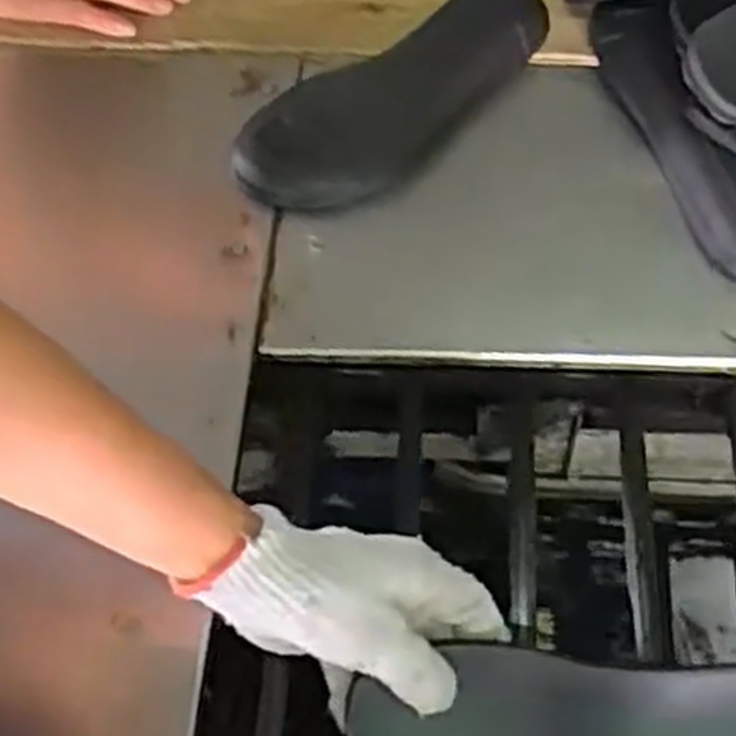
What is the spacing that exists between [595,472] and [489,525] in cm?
10.2

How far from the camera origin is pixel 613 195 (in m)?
0.66

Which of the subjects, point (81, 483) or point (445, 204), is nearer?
point (81, 483)

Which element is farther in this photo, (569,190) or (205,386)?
(205,386)

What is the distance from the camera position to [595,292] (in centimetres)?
63.1

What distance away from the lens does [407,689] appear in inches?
20.13

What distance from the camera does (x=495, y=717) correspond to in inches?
20.19

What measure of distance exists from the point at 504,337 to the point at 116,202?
14.08 inches

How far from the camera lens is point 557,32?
2.474 ft

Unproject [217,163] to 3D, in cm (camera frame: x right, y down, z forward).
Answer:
(-10.6, -14.7, 78.1)

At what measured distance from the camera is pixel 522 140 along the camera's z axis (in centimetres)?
68.6

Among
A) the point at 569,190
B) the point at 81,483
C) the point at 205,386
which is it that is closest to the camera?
the point at 81,483

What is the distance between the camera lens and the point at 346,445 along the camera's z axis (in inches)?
32.78

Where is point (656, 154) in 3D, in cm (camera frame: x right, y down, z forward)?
(18.7, -13.8, 67.4)

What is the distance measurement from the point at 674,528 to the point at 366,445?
0.857 ft

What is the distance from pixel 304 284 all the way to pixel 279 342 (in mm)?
42

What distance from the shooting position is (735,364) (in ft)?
1.99

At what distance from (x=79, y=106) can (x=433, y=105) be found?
0.863ft

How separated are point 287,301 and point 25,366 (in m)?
0.23

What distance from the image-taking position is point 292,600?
0.48 metres

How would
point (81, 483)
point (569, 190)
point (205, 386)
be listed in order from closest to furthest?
point (81, 483) → point (569, 190) → point (205, 386)

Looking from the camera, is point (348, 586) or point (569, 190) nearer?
point (348, 586)

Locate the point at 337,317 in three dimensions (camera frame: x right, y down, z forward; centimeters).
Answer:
(-1.6, -3.0, 63.8)
